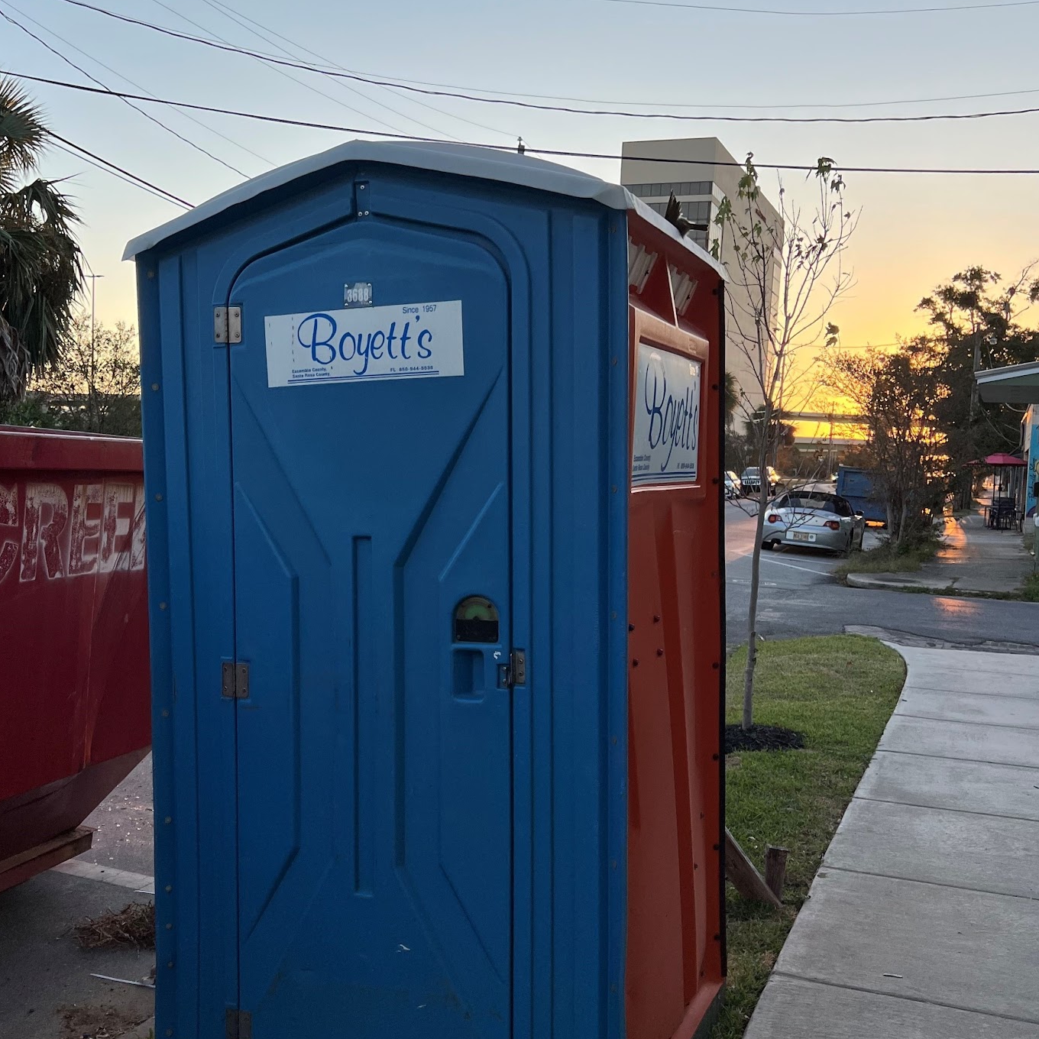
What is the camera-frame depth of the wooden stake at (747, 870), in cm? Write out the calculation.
Edges: (724, 832), (780, 906)
True size parallel to the image plane ≈ 35.1 cm
Size in pixels = √((780 − 724)² + (906 − 832)²) = 93 px
Focal length ≈ 1270 px
Depth = focal length × true size ÷ size in pixels = 1270 × 35.1 ÷ 93 = 479.3 cm
